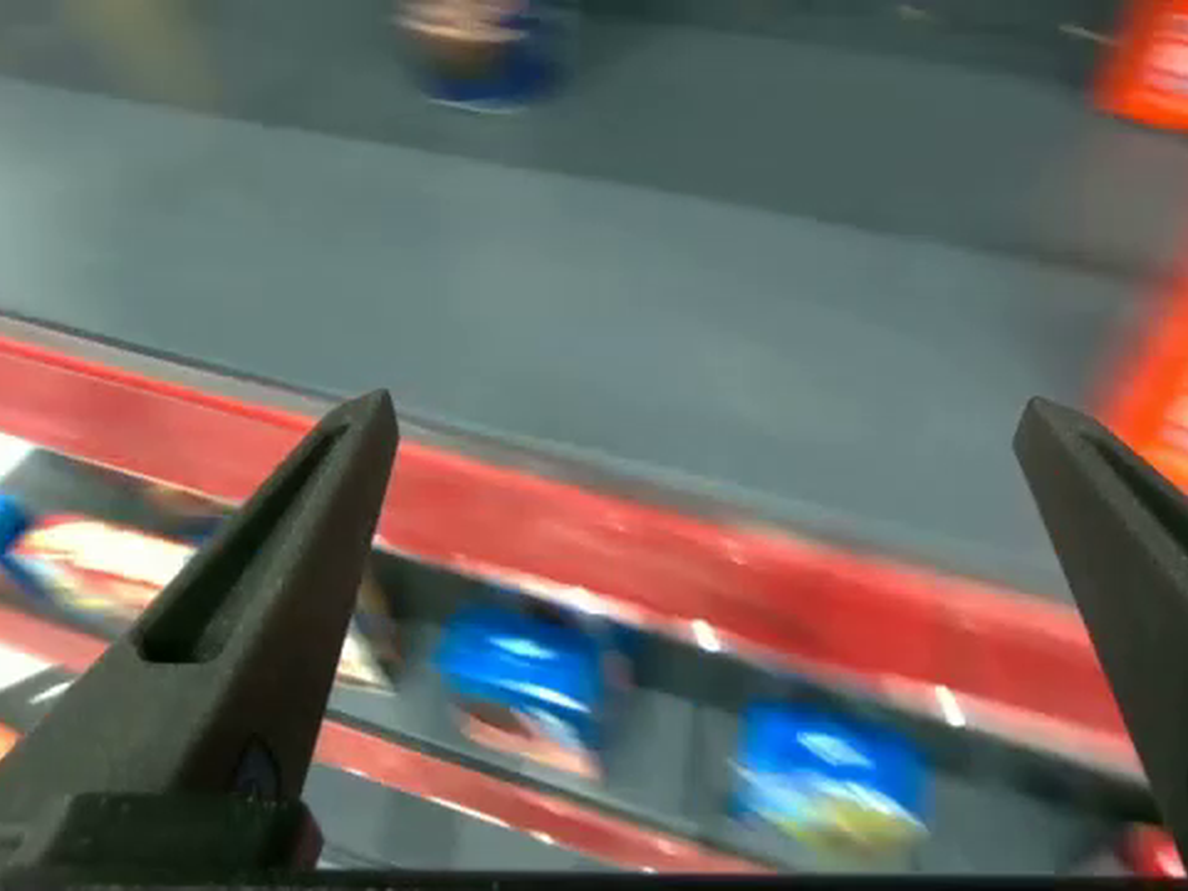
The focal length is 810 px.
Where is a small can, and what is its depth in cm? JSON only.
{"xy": [491, 45], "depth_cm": 36.8}
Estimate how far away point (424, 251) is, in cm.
32.2
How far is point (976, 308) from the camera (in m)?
0.305
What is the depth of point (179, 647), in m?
0.080
